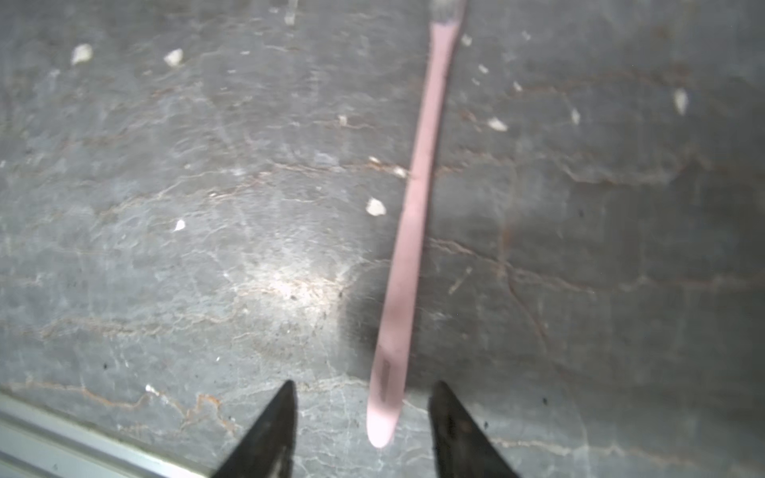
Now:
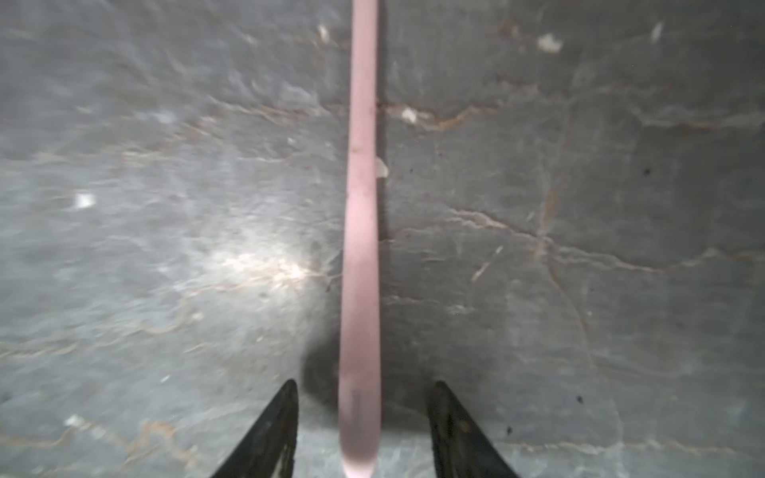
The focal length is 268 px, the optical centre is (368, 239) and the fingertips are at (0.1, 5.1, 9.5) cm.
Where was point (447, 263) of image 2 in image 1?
[429, 279]
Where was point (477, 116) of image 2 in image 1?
[448, 173]
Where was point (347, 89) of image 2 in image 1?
[357, 154]
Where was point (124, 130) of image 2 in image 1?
[211, 179]
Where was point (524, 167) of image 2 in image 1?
[484, 209]
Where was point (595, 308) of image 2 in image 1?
[550, 321]
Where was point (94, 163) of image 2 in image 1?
[189, 200]
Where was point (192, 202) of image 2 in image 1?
[249, 228]
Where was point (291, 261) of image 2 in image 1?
[315, 272]
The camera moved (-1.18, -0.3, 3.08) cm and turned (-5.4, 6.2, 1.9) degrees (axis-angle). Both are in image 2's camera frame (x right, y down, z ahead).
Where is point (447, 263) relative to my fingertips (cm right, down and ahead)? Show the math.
Match in image 1: (429, 279)
Lens distortion: small
With the camera's turn undone = (429, 279) rotated by (5.4, -6.2, -1.9) degrees = (400, 251)
Shift in x = 400 - 447 = -47 px
Pixels from centre = 400 - 368 = 32 px
Depth = (focal length * move right - pixels from centre * move ahead) / shift = (268 * (-1.18) - 32 * 3.08) / (-47) = (-316.24 - 98.56) / (-47) = -414.8 / (-47) = 8.8 cm
Right of the camera = (x - centre x) * depth / focal length = (447 - 368) * 8.8 / 268 = 2.6 cm
Down from the camera = (y - centre y) * depth / focal length = (263 - 239) * 8.8 / 268 = 0.8 cm
Offset = (right, down, depth) - fingertips = (2.6, 0.8, 8.8) - (0.1, 5.1, 9.5) = (2.5, -4.3, -0.7) cm
If I closed now, would that point be between the fingertips? no
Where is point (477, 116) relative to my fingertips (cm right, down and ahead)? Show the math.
Match in image 1: (448, 173)
Lens distortion: small
With the camera's turn undone = (448, 173) rotated by (5.4, -6.2, -1.9) degrees = (416, 145)
Shift in x = 416 - 477 = -61 px
Pixels from centre = 416 - 368 = 48 px
Depth = (focal length * move right - pixels from centre * move ahead) / shift = (268 * (-1.18) - 48 * 3.08) / (-61) = (-316.24 - 147.84) / (-61) = -464.08 / (-61) = 7.6 cm
Right of the camera ~ 3.1 cm
Down from the camera ~ -3.3 cm
Offset = (right, down, depth) - fingertips = (3.1, -3.3, 7.6) - (0.1, 5.1, 9.5) = (3.0, -8.4, -1.9) cm
If I closed now, would that point be between the fingertips? no
